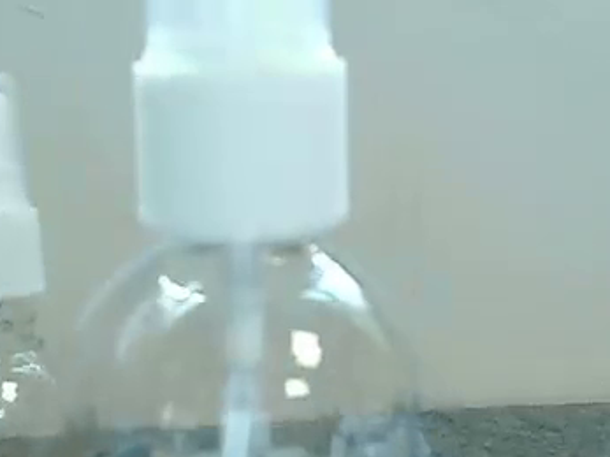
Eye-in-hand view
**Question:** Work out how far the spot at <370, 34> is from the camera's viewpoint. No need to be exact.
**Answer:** 30 cm.

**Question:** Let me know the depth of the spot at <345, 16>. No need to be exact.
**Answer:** 30 cm.

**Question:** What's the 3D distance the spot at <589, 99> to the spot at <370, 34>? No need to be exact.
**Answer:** 10 cm.

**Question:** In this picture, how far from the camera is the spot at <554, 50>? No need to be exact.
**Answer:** 33 cm.

